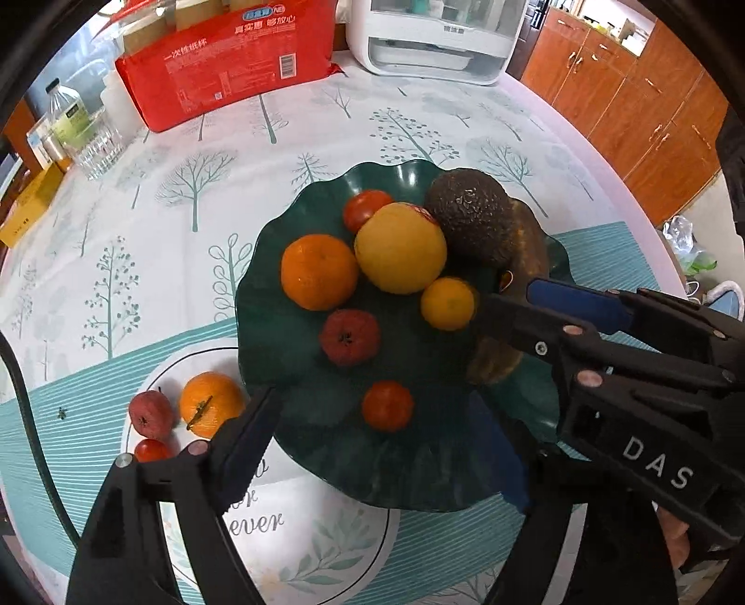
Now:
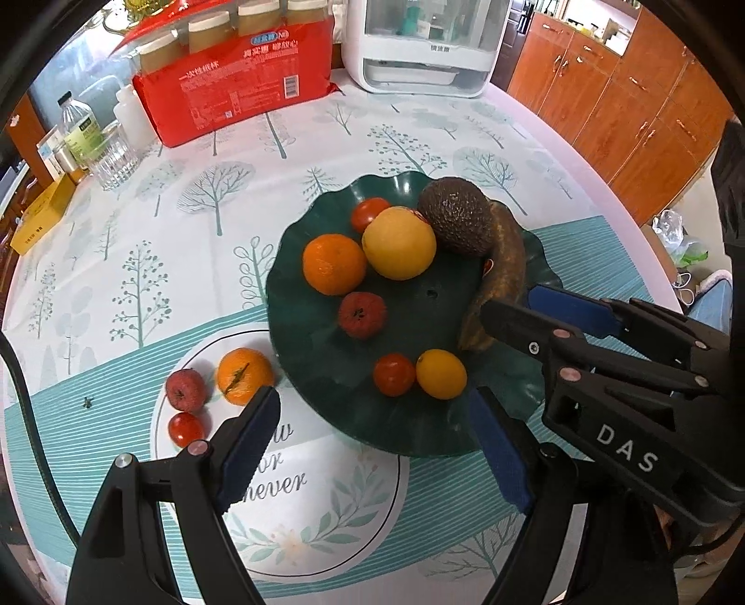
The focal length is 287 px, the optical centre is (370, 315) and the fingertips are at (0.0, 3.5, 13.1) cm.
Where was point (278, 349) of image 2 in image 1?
[247, 377]
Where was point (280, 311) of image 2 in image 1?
[253, 326]
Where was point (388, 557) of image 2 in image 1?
[373, 599]
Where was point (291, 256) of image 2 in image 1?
[269, 259]
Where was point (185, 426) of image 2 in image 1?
[152, 454]
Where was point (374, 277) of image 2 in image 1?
[368, 289]
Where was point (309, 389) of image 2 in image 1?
[285, 424]
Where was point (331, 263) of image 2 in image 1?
[314, 272]
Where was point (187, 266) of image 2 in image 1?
[160, 267]
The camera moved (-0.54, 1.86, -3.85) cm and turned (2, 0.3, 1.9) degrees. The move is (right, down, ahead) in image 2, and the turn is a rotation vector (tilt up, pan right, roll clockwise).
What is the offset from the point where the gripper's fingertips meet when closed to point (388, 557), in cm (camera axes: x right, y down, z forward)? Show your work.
In image 1: (373, 599)
Lens distortion: too large to triangulate
Estimated depth ≈ 15.0 cm
Right of the camera ≈ 1.3 cm
Down from the camera ≈ 17.3 cm
From the fingertips = (right, down, depth) - fingertips = (1.3, 17.3, 15.0) - (0.0, 3.5, 13.1) = (1.3, 13.8, 1.9) cm
Between the fingers? no
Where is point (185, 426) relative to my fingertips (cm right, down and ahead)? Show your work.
In image 1: (152, 454)
Lens distortion: too large to triangulate
Estimated depth ≈ 15.7 cm
Right of the camera ≈ -12.9 cm
Down from the camera ≈ 7.7 cm
From the fingertips = (right, down, depth) - fingertips = (-12.9, 7.7, 15.7) - (0.0, 3.5, 13.1) = (-12.9, 4.2, 2.6) cm
Between the fingers? no
